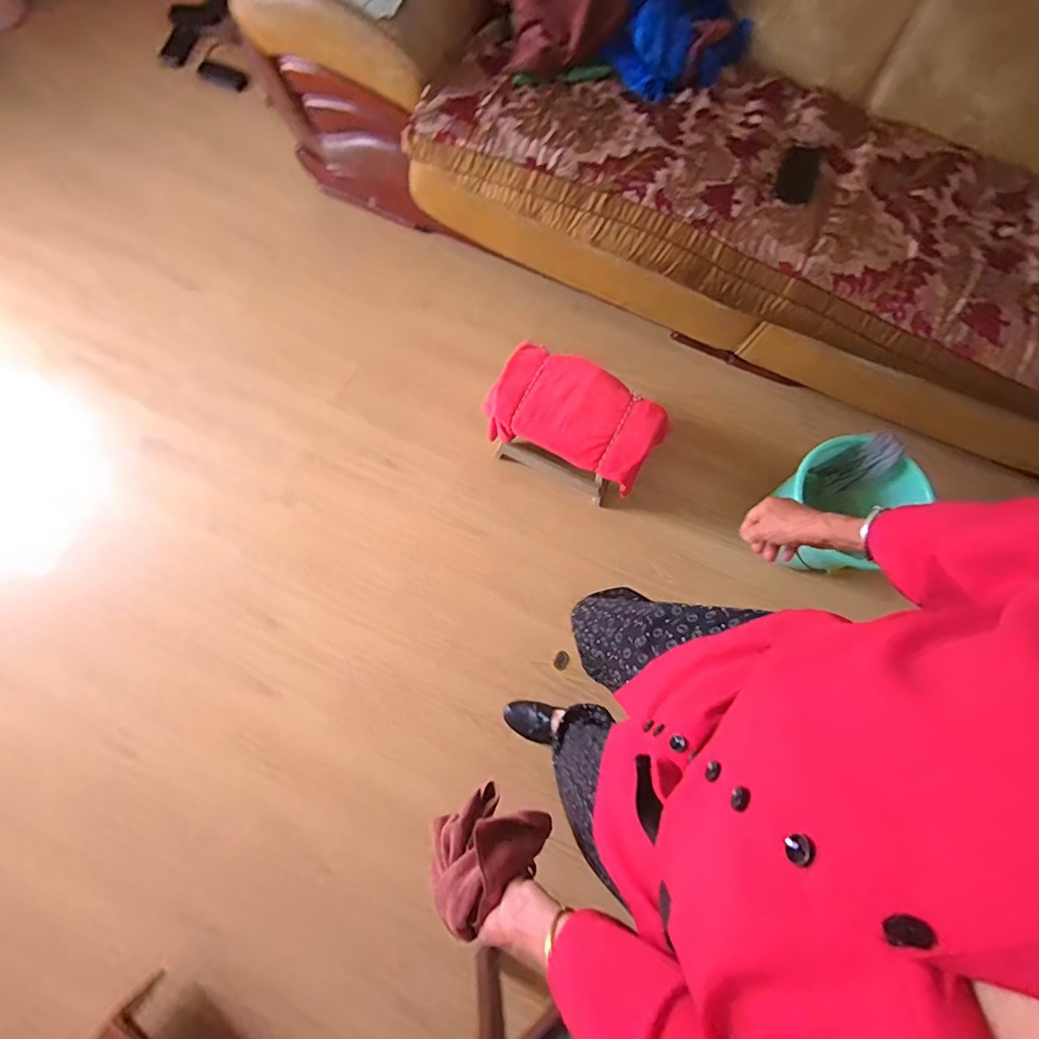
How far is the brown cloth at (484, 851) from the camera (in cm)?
63.8
